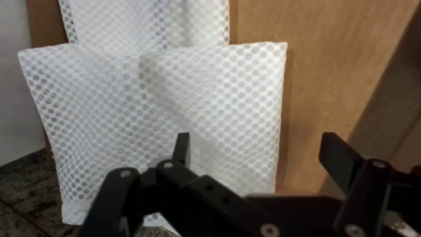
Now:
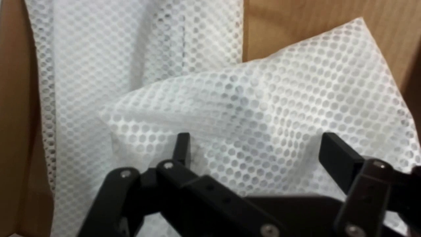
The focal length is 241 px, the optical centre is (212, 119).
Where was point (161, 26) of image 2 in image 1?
out of view
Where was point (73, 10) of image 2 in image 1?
out of view
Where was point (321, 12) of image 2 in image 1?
out of view
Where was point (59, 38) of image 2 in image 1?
out of view
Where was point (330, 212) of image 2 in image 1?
on the gripper
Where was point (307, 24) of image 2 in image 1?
out of view
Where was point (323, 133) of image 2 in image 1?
moved
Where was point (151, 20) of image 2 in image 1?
out of view
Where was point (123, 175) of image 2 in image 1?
on the gripper
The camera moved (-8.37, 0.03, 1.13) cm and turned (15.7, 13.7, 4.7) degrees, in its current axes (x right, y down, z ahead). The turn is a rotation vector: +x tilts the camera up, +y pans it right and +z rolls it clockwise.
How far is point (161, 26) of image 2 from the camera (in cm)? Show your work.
In image 1: out of view, so can't triangulate
Depth ≈ 17.0 cm
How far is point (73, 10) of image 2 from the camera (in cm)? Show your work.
In image 1: out of view, so can't triangulate
Depth ≈ 17.4 cm
